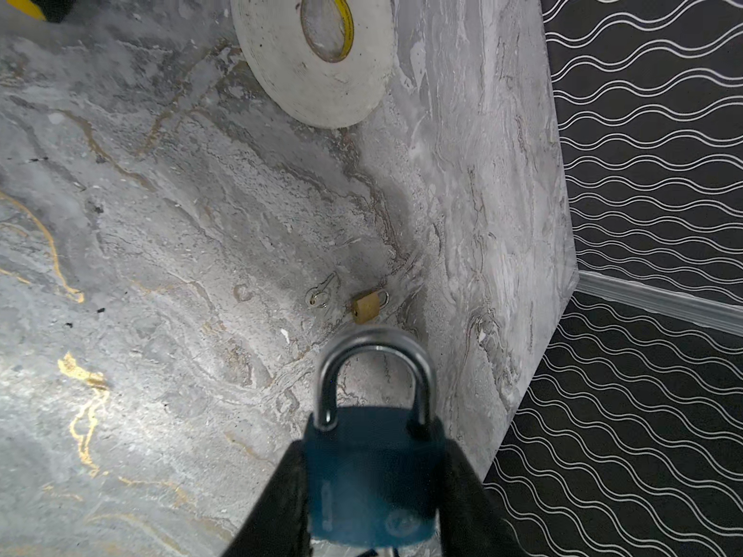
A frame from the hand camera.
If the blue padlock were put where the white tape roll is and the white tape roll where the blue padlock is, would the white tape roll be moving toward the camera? yes
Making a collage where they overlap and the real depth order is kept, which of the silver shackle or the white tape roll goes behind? the white tape roll
